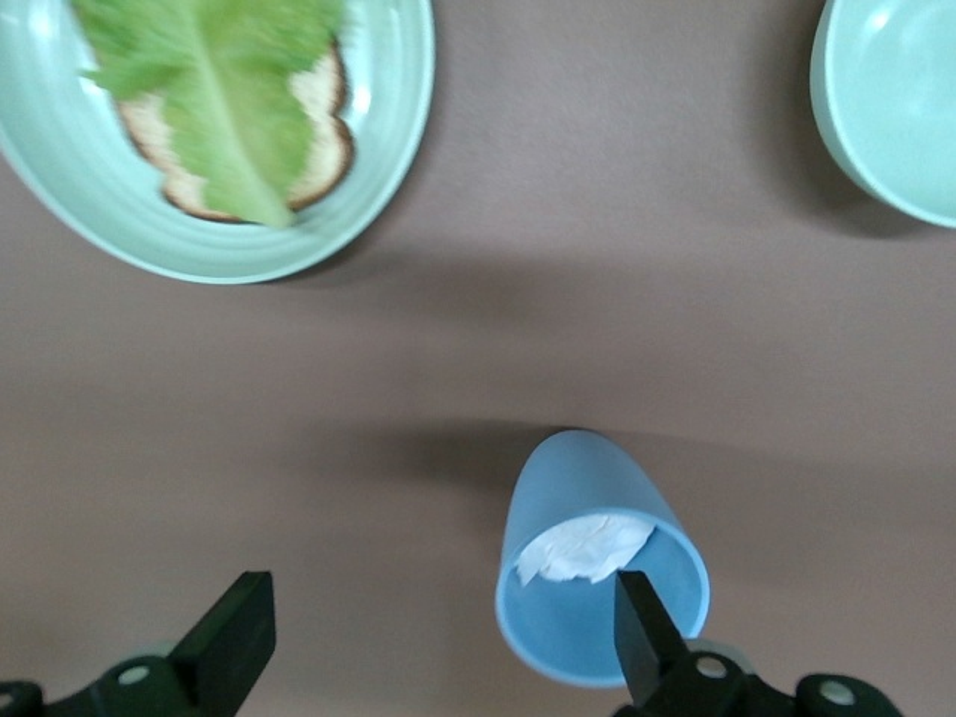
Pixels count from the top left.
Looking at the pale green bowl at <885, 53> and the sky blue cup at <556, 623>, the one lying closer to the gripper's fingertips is the sky blue cup.
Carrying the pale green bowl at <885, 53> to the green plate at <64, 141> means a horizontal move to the left in the frame.
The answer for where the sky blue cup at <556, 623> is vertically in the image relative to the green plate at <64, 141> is down.
